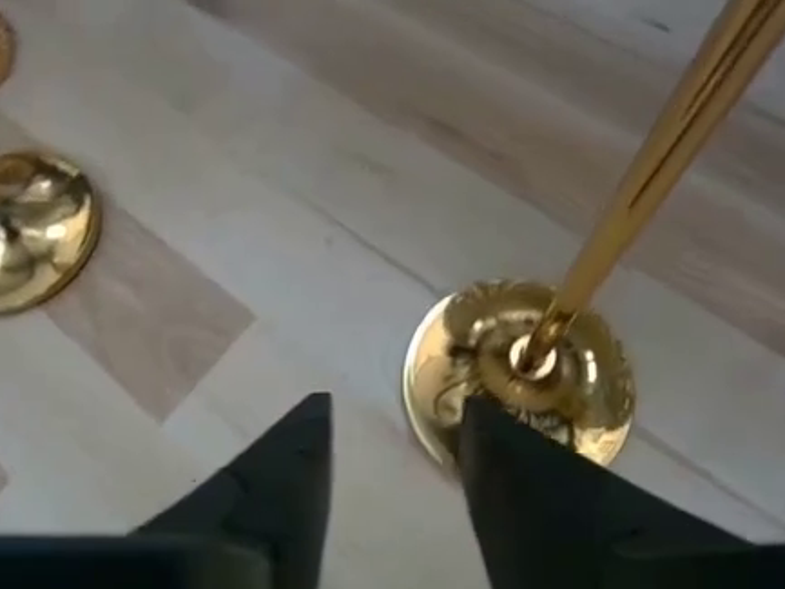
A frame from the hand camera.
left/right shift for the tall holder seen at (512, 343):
Right by 0.04 m
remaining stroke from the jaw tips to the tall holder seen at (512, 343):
0.06 m
